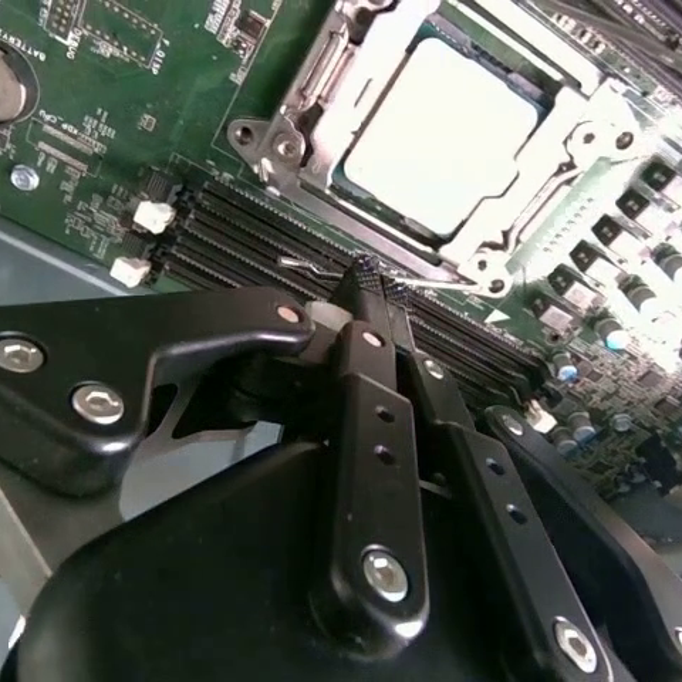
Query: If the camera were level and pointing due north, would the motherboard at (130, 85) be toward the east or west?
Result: west
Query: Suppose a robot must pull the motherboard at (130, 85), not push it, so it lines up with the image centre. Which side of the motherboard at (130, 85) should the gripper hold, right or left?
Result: right
